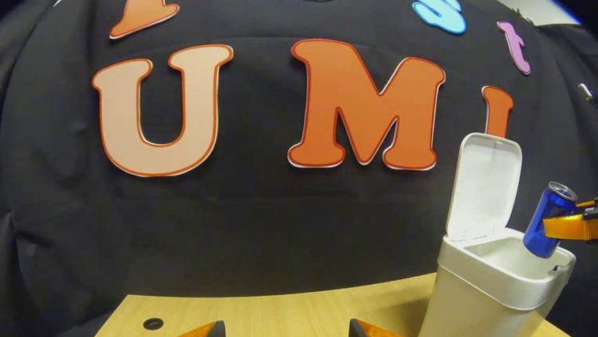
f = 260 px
Given 100 centimeters, is the spot at 332,305 nearer the camera than that? (Y/N)
Y
For the log: distance between the spot at 356,103 and the spot at 260,169?
24.4 centimeters
What's the camera's distance to the spot at 416,102?
50.7 centimeters
What's the depth to the spot at 216,212?
47.8 centimeters
